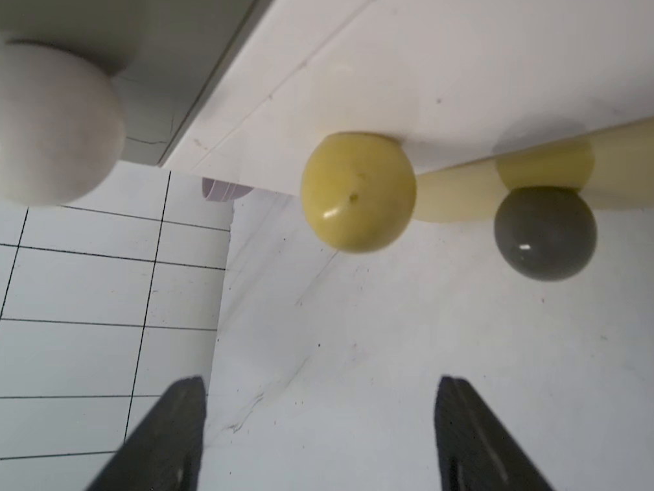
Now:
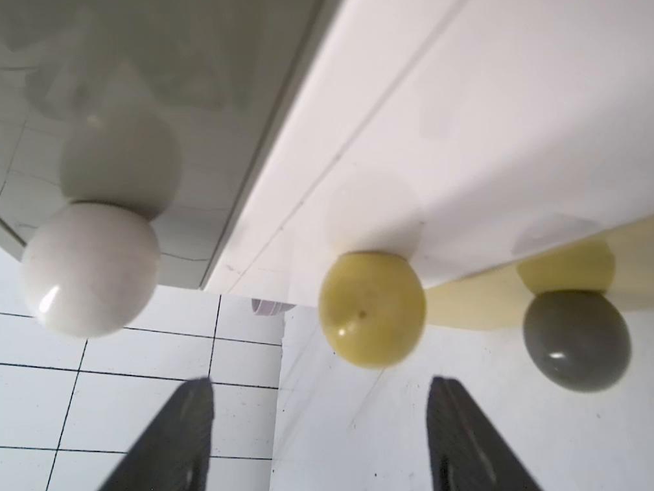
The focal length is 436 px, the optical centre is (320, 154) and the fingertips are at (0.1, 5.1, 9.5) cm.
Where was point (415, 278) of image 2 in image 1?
[408, 164]
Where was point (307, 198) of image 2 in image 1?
[308, 62]
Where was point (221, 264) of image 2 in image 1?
[188, 138]
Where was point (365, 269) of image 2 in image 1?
[357, 151]
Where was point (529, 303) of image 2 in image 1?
[503, 197]
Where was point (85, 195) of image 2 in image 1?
[27, 33]
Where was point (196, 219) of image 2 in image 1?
[165, 82]
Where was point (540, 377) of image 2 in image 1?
[499, 265]
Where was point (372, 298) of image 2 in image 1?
[363, 181]
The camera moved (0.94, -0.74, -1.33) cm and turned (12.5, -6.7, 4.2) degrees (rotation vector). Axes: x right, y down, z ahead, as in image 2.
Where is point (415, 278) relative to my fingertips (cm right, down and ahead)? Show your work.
Match in image 1: (408, 164)
Lens distortion: small
Without the rotation = (408, 164) rotated by (-12.5, 6.7, -4.2) degrees = (470, 254)
Disparity in x = 470 − 415 = 55 px
Pixels from centre = 470 − 320 = 150 px
Depth = (focal length × move right − pixels from centre × move ahead) / disparity = (436 × 0.94 − 150 × (-1.33)) / 55 = (409.84 − (-199.5)) / 55 = 609.34 / 55 = 11.1 cm
Right of the camera ≈ 2.4 cm
Down from the camera ≈ 3.0 cm
Offset = (right, down, depth) − fingertips = (2.4, 3.0, 11.1) − (0.1, 5.1, 9.5) = (2.3, -2.1, 1.6) cm
If I closed now, would that point be between the fingertips? no
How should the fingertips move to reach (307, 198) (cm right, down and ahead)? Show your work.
Match in image 1: (308, 62)
Lens distortion: small
Without the rotation = (308, 62) rotated by (-12.5, 6.7, -4.2) degrees = (356, 158)
Disparity in x = 356 − 307 = 49 px
Pixels from centre = 356 − 320 = 36 px
Depth = (focal length × move right − pixels from centre × move ahead) / disparity = (436 × 0.94 − 36 × (-1.33)) / 49 = (409.84 − (-47.88)) / 49 = 457.72 / 49 = 9.3 cm
Right of the camera = (x − centre x) × depth / focal length = (307 − 320) × 9.3 / 436 = -0.3 cm
Down from the camera = (y − centre y) × depth / focal length = (198 − 154) × 9.3 / 436 = 0.9 cm
Offset = (right, down, depth) − fingertips = (-0.3, 0.9, 9.3) − (0.1, 5.1, 9.5) = (-0.4, -4.2, -0.2) cm
If I closed now, would that point be between the fingertips? no
